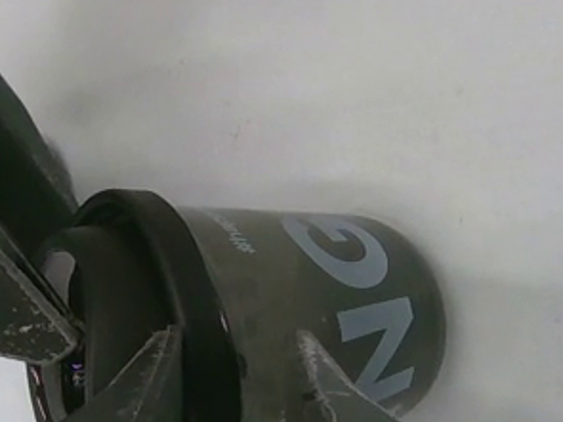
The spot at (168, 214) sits 164 millimeters from the camera.
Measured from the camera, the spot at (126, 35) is 348 millimeters away.
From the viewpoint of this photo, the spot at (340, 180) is 250 millimeters away.
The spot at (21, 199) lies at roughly 222 millimeters from the camera.
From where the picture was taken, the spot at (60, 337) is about 177 millimeters away.
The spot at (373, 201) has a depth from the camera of 239 millimeters.
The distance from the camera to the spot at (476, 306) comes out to 212 millimeters.
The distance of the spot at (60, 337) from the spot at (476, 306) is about 114 millimeters.
